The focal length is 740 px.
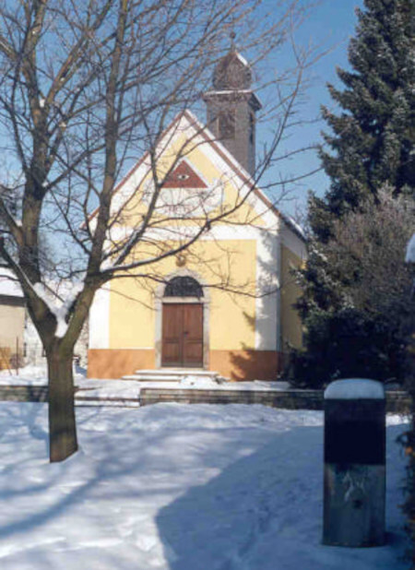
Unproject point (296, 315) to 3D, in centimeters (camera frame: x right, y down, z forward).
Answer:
(287, 100, 2392)

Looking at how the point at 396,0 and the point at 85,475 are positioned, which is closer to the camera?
the point at 85,475

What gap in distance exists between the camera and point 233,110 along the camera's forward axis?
920cm

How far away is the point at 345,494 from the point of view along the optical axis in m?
5.49

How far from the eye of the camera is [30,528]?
6184mm

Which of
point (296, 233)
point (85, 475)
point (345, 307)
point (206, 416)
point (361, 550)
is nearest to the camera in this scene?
point (361, 550)

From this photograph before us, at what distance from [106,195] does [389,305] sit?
25.1 ft

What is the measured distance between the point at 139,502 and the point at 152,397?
9.64 meters

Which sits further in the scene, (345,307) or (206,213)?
(345,307)

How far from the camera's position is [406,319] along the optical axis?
463 centimetres

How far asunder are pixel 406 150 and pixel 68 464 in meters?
14.0

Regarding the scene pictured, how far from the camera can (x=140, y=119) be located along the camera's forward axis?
8.43 metres

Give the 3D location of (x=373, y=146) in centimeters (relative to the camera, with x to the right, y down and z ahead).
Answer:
(445, -373, 1991)

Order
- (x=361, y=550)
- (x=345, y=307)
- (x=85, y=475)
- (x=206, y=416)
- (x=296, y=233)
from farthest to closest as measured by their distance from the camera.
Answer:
(x=296, y=233) > (x=345, y=307) > (x=206, y=416) > (x=85, y=475) > (x=361, y=550)

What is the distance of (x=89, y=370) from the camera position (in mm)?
22453

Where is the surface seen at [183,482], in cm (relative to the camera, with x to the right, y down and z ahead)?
(-27, 217, 813)

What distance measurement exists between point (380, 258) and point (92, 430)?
7260 millimetres

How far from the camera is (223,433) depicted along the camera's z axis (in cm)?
1134

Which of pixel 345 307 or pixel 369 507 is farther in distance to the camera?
pixel 345 307

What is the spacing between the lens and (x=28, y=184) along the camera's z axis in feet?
31.0

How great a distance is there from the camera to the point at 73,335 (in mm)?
9062

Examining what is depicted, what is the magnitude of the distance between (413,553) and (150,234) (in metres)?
17.9

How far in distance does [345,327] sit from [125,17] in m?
11.6
